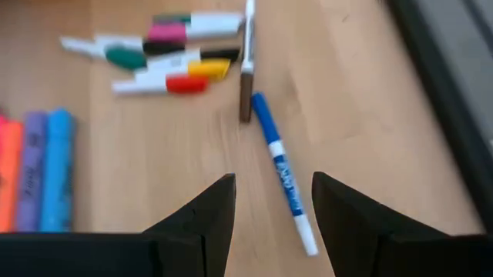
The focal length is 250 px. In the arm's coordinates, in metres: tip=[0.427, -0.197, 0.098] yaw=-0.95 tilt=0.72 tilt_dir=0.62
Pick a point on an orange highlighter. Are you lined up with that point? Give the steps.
Orange highlighter: pixel (11, 146)
Going straight down, the gripper lands at: (261, 205)
Gap right in the picture ≈ -0.204 m
Gap up in the picture ≈ 0.045 m
Picture right, in the arm's axes = (cos(yaw), sin(yaw)) = (cos(-0.95), sin(-0.95)) = (0.582, -0.813)
Picture up, in the arm's axes = (-sin(yaw), cos(yaw)) = (0.813, 0.582)
Move = gap right * picture right + gap up * picture up = -0.204 * (0.582, -0.813) + 0.045 * (0.813, 0.582) = (-0.082, 0.192) m
Goal = tip + move = (0.427, -0.197) + (-0.082, 0.192) = (0.345, -0.005) m
Length of the move = sqrt((-0.082)^2 + 0.192^2) = 0.209 m
Lined up (within 0.02 m)? 0.209 >= 0.02, so no
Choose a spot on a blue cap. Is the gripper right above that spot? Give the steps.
Blue cap: pixel (259, 102)
Going straight down, the gripper lands at: (261, 205)
Gap right in the picture ≈ -0.002 m
Gap up in the picture ≈ 0.087 m
Picture right, in the arm's axes = (cos(yaw), sin(yaw)) = (cos(-0.95), sin(-0.95)) = (0.582, -0.813)
Picture up, in the arm's axes = (-sin(yaw), cos(yaw)) = (0.813, 0.582)
Move = gap right * picture right + gap up * picture up = -0.002 * (0.582, -0.813) + 0.087 * (0.813, 0.582) = (0.070, 0.052) m
Goal = tip + move = (0.427, -0.197) + (0.070, 0.052) = (0.497, -0.145) m
Length of the move = sqrt(0.070^2 + 0.052^2) = 0.087 m
Lined up (within 0.02 m)? 0.087 >= 0.02, so no
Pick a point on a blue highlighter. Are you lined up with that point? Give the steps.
Blue highlighter: pixel (55, 223)
Going straight down, the gripper lands at: (261, 205)
Gap right in the picture ≈ -0.155 m
Gap up in the picture ≈ -0.014 m
Picture right, in the arm's axes = (cos(yaw), sin(yaw)) = (cos(-0.95), sin(-0.95)) = (0.582, -0.813)
Picture up, in the arm's axes = (-sin(yaw), cos(yaw)) = (0.813, 0.582)
Move = gap right * picture right + gap up * picture up = -0.155 * (0.582, -0.813) + (-0.014) * (0.813, 0.582) = (-0.102, 0.118) m
Goal = tip + move = (0.427, -0.197) + (-0.102, 0.118) = (0.325, -0.079) m
Length of the move = sqrt((-0.102)^2 + 0.118^2) = 0.156 m
Lined up (within 0.02 m)? 0.156 >= 0.02, so no
